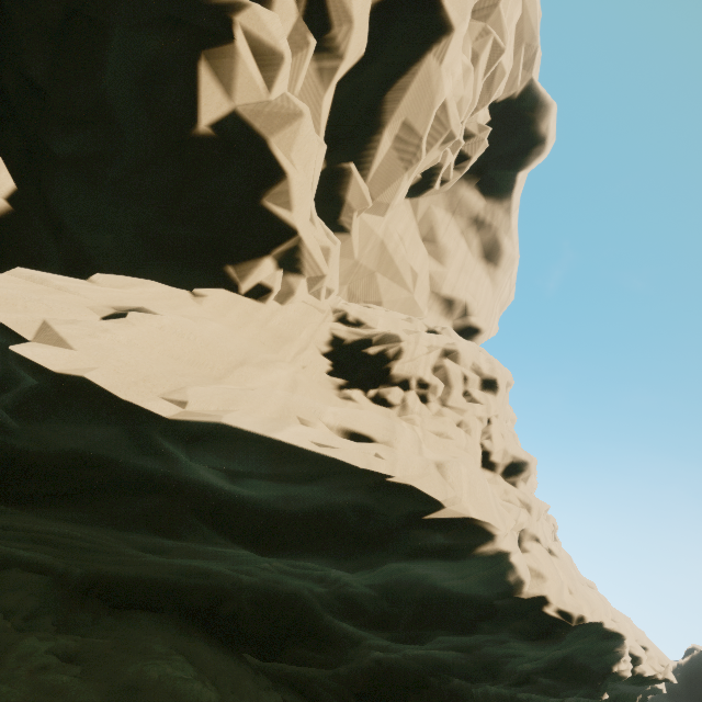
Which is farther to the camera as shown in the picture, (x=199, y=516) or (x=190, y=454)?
(x=199, y=516)

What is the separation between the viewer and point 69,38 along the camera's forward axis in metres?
7.60

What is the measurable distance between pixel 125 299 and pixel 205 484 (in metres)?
3.49

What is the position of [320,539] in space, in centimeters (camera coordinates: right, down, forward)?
(-43, 267, 498)

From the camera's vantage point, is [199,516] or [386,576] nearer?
[199,516]

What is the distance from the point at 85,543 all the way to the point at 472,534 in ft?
24.2

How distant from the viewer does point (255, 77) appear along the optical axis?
27.6 ft

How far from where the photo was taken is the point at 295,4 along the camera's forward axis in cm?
920

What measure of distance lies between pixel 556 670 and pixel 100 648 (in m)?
13.5

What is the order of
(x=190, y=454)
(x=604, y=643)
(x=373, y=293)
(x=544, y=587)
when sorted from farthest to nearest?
(x=373, y=293)
(x=604, y=643)
(x=544, y=587)
(x=190, y=454)

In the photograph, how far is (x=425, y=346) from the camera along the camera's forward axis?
10820 mm

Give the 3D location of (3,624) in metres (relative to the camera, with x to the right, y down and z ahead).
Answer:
(-8.08, 6.37, 8.17)

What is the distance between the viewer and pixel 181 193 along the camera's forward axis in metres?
8.53

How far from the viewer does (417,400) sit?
9539 mm

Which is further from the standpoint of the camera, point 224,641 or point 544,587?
point 224,641

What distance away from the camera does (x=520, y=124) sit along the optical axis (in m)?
21.2

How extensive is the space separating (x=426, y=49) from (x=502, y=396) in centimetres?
1230

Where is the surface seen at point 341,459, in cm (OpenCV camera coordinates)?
(-10, 113, 366)

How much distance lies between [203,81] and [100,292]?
5521mm

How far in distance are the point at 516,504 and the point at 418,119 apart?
14.0 meters

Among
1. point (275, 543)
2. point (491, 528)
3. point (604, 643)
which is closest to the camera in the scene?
point (275, 543)

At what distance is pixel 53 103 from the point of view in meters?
7.96

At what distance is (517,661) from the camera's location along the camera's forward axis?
11.0 metres
